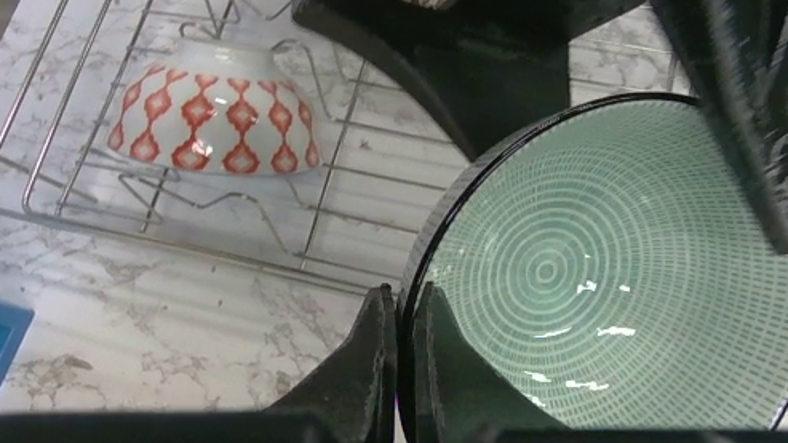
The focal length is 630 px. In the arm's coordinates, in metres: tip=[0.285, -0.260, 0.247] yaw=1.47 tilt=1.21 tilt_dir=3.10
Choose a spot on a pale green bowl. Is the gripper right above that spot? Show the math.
Pale green bowl: pixel (601, 259)
Spot straight below the gripper: (475, 381)
Offset right in the image: about 0.049 m
Offset up in the image: about 0.016 m
Image right, in the arm's axes = (cos(yaw), sin(yaw)) = (cos(1.47), sin(1.47)) = (0.101, 0.995)
Image up, in the arm's axes = (-sin(yaw), cos(yaw)) = (-0.995, 0.101)
Move = offset right * image right + offset up * image up = 0.049 * (0.101, 0.995) + 0.016 * (-0.995, 0.101) = (-0.011, 0.050) m
Target = tip + move = (0.285, -0.260) + (-0.011, 0.050) = (0.274, -0.210) m
Distance to move = sqrt((-0.011)^2 + 0.050^2) = 0.051 m
Lined up (within 0.02 m)? 0.051 >= 0.02, so no
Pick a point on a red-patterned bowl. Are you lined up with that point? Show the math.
Red-patterned bowl: pixel (210, 109)
Spot straight below the gripper: (475, 381)
Offset right in the image: about -0.113 m
Offset up in the image: about 0.117 m
Image right, in the arm's axes = (cos(yaw), sin(yaw)) = (cos(1.47), sin(1.47)) = (0.101, 0.995)
Image up, in the arm's axes = (-sin(yaw), cos(yaw)) = (-0.995, 0.101)
Move = offset right * image right + offset up * image up = -0.113 * (0.101, 0.995) + 0.117 * (-0.995, 0.101) = (-0.128, -0.101) m
Target = tip + move = (0.285, -0.260) + (-0.128, -0.101) = (0.157, -0.361) m
Distance to move = sqrt((-0.128)^2 + (-0.101)^2) = 0.163 m
Lined up (within 0.02 m)? 0.163 >= 0.02, so no
